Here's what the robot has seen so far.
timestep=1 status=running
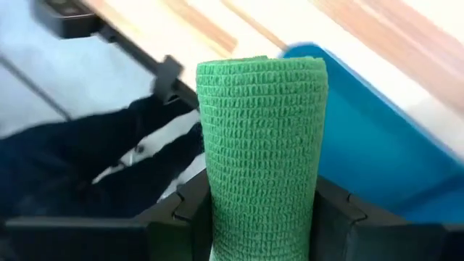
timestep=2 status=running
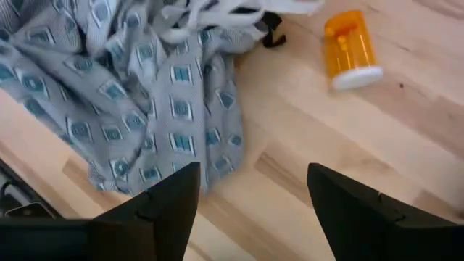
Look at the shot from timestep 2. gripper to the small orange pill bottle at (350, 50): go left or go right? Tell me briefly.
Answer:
Right, that's it.
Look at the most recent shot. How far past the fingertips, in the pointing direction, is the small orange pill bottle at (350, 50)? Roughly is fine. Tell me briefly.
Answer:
The small orange pill bottle at (350, 50): 6 inches.
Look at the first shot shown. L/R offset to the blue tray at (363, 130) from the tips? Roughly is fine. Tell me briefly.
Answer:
Estimate: 4 inches right.
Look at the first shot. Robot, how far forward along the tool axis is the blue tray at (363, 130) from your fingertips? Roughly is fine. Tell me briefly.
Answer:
Approximately 4 inches.
